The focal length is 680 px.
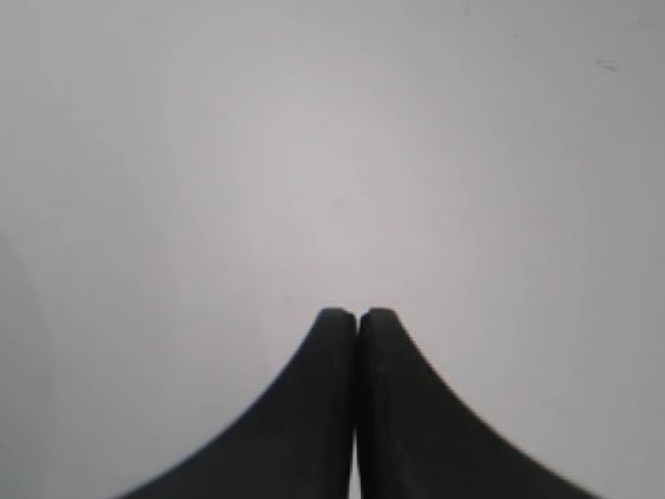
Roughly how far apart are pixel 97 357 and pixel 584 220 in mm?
173

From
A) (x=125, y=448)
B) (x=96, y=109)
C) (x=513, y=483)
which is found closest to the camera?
(x=513, y=483)

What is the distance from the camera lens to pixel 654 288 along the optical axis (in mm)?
236

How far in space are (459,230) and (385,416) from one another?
169 millimetres

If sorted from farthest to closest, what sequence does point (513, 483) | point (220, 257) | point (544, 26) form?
point (544, 26), point (220, 257), point (513, 483)

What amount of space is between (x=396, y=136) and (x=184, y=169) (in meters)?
0.082

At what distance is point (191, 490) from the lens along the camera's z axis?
64 mm

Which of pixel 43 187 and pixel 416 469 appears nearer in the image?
pixel 416 469

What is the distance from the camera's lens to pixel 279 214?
24.2 centimetres

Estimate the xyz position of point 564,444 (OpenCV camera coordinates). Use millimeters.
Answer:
(70, 58, 208)

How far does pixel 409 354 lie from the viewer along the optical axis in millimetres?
99

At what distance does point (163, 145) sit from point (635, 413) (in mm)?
185

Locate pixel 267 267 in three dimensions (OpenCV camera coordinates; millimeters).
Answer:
(-22, 6, 232)

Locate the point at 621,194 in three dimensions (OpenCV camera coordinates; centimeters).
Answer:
(10.9, -2.1, 25.6)

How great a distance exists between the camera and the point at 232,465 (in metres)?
0.070

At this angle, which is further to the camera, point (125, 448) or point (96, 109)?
point (96, 109)

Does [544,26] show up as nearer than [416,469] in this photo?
No

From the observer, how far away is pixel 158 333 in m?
0.218

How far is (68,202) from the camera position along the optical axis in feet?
0.786

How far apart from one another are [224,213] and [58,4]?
0.128 m

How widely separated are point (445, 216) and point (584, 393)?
0.074 metres

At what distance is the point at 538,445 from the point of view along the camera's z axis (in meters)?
0.207

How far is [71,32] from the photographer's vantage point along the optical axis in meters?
0.279
